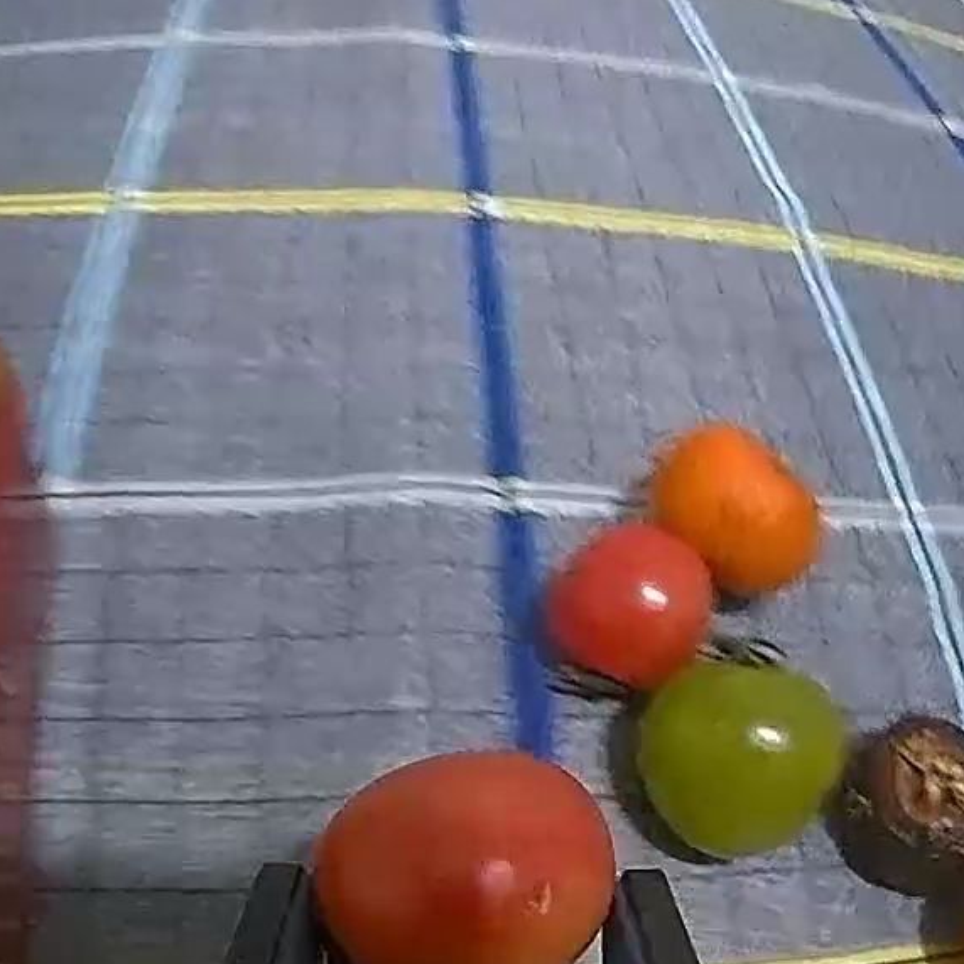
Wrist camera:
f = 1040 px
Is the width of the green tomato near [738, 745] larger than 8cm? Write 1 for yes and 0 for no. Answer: 0
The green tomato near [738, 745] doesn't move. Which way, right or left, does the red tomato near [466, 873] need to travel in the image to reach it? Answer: Right
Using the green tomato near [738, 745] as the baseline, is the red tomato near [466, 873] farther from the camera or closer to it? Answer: Closer
